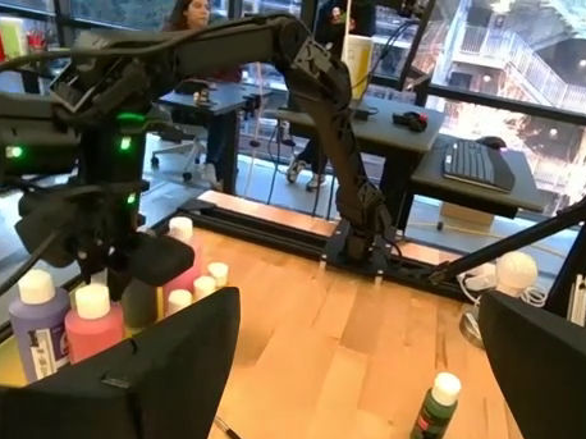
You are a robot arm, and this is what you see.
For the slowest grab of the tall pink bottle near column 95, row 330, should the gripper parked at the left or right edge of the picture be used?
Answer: Right.
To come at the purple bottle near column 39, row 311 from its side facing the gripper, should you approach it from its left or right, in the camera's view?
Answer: Right.
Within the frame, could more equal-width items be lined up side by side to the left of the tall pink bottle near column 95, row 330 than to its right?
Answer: No.
